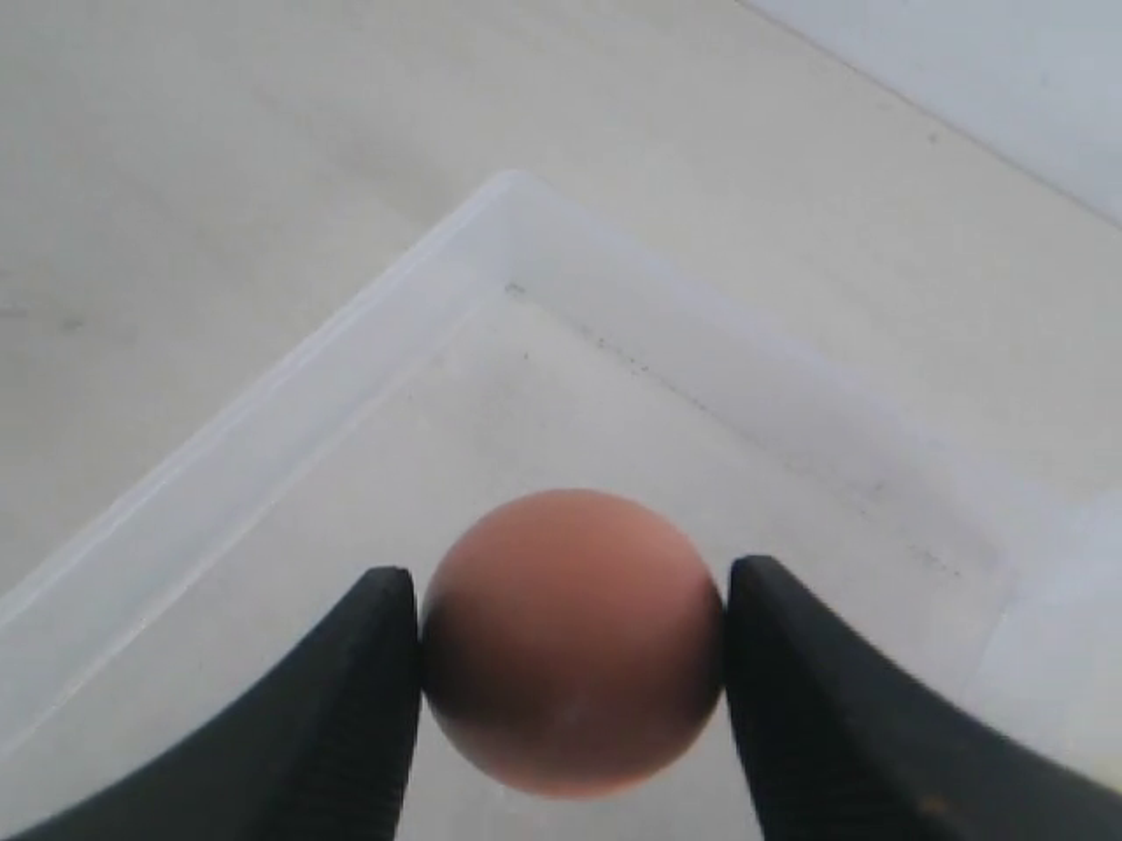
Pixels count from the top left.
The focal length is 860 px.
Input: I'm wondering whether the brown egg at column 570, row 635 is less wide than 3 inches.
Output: yes
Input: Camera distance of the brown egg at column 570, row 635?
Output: 4.0 inches
